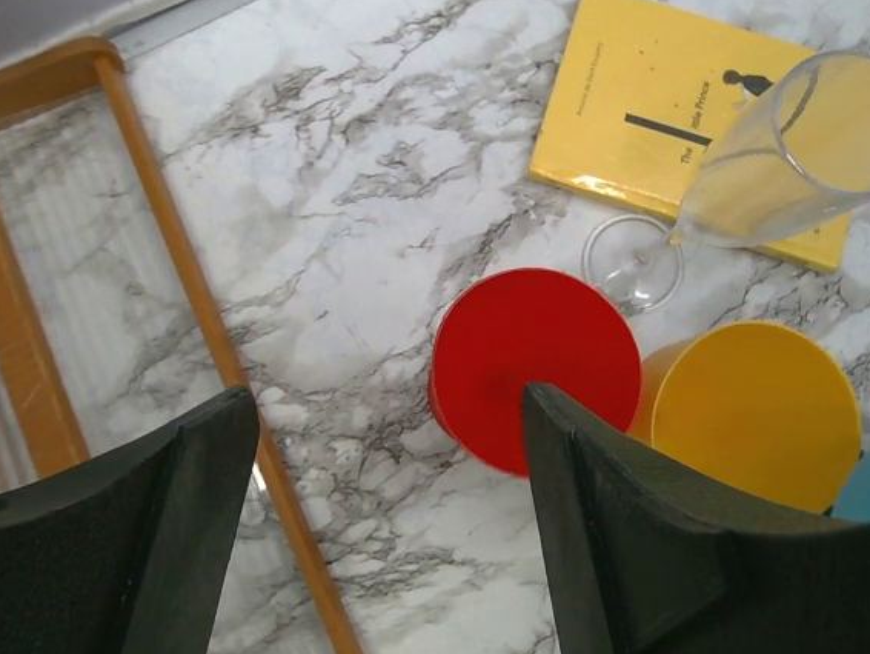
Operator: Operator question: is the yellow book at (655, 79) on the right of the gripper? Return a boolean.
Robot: true
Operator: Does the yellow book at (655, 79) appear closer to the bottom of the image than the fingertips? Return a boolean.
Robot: False.
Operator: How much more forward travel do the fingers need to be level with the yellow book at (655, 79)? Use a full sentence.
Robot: The gripper's remaining advance to be level with the yellow book at (655, 79) is 31 cm.
